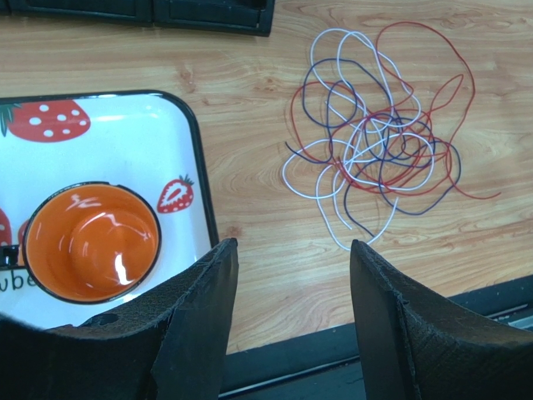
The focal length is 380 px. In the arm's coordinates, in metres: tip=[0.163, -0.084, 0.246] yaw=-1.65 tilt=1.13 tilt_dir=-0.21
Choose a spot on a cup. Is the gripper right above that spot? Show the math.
Cup: at (87, 252)
Going straight down, the gripper lands at: (227, 275)
Gap right in the picture ≈ -0.124 m
Gap up in the picture ≈ 0.015 m
Picture right, in the arm's axes = (cos(yaw), sin(yaw)) = (cos(-1.65), sin(-1.65)) = (-0.079, -0.997)
Picture up, in the arm's axes = (-sin(yaw), cos(yaw)) = (0.997, -0.079)
Move = gap right · picture right + gap up · picture up = -0.124 · (-0.079, -0.997) + 0.015 · (0.997, -0.079) = (0.025, 0.122) m
Goal = tip + move = (0.163, -0.084) + (0.025, 0.122) = (0.188, 0.038) m
Length of the move = √(0.025² + 0.122²) = 0.125 m
Lined up (within 0.02 m)? 0.125 ≥ 0.02, so no
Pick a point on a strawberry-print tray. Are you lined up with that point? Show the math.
Strawberry-print tray: at (6, 149)
Going straight down, the gripper lands at: (227, 275)
Gap right in the picture ≈ -0.204 m
Gap up in the picture ≈ 0.106 m
Picture right, in the arm's axes = (cos(yaw), sin(yaw)) = (cos(-1.65), sin(-1.65)) = (-0.079, -0.997)
Picture up, in the arm's axes = (-sin(yaw), cos(yaw)) = (0.997, -0.079)
Move = gap right · picture right + gap up · picture up = -0.204 · (-0.079, -0.997) + 0.106 · (0.997, -0.079) = (0.122, 0.195) m
Goal = tip + move = (0.163, -0.084) + (0.122, 0.195) = (0.285, 0.111) m
Length of the move = √(0.122² + 0.195²) = 0.230 m
Lined up (within 0.02 m)? 0.230 ≥ 0.02, so no
